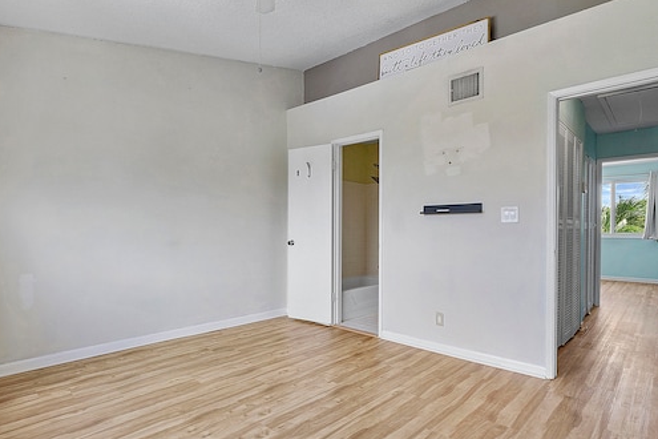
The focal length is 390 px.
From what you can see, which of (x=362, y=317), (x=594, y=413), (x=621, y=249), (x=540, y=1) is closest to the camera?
(x=594, y=413)

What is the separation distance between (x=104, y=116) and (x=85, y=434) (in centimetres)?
264

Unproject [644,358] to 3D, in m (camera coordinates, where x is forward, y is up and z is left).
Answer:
(3.11, -1.16, -2.63)

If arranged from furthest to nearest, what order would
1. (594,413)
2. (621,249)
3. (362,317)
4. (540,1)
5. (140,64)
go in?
1. (621,249)
2. (362,317)
3. (140,64)
4. (540,1)
5. (594,413)

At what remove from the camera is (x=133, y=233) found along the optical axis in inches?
145

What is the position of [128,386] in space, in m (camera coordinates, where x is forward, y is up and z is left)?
(2.75, -1.20, 1.44)

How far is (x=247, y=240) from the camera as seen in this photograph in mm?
4426

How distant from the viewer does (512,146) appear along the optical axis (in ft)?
9.48

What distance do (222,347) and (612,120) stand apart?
224 inches

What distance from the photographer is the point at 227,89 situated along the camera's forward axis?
14.1 feet

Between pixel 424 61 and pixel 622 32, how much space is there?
5.05 feet

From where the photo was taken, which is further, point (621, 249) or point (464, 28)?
point (621, 249)

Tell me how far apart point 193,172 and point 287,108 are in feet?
4.84

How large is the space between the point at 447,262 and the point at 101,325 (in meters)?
3.13

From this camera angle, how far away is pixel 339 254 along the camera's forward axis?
426 centimetres

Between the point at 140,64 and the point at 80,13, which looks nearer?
the point at 80,13

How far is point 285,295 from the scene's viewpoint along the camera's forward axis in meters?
4.71

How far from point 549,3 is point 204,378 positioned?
381 cm

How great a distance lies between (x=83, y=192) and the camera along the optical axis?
3.42 m

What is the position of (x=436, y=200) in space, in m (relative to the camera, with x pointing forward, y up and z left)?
(3.34, 0.16, -0.94)

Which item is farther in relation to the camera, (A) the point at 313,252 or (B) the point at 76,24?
(A) the point at 313,252

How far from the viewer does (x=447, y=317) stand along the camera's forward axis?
324 centimetres

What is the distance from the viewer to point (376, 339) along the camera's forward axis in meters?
3.69
